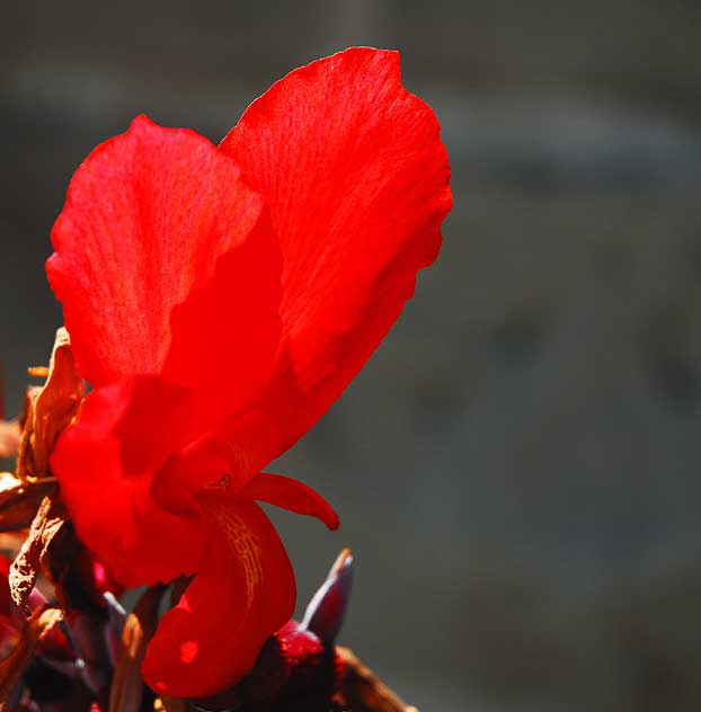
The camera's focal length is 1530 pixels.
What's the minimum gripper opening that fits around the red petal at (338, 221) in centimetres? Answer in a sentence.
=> Width-wise, the red petal at (338, 221) comes in at 3.6 centimeters.
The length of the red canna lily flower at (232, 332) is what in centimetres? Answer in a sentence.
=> The longest side of the red canna lily flower at (232, 332) is approximately 9.8 centimeters.
